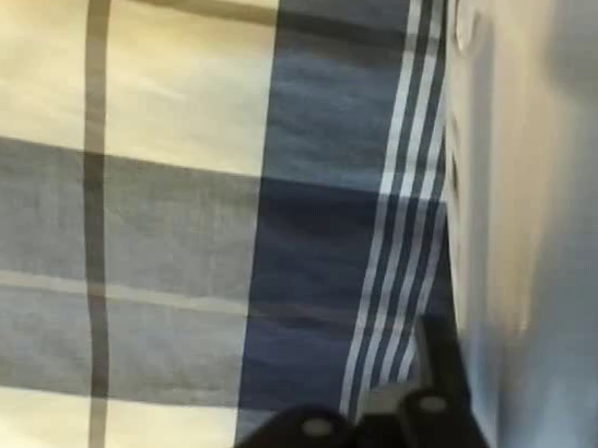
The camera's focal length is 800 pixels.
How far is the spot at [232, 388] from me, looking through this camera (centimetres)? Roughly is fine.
47 centimetres from the camera.
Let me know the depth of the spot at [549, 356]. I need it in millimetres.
The spot at [549, 356] sits about 130 millimetres away.
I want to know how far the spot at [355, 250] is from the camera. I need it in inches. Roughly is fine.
The camera is 17 inches from the spot at [355, 250].
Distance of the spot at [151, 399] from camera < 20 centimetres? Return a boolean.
False
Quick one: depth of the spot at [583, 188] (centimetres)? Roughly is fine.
Somewhere near 12 centimetres.
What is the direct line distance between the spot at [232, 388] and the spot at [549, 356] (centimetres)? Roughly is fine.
Looks like 35 centimetres.
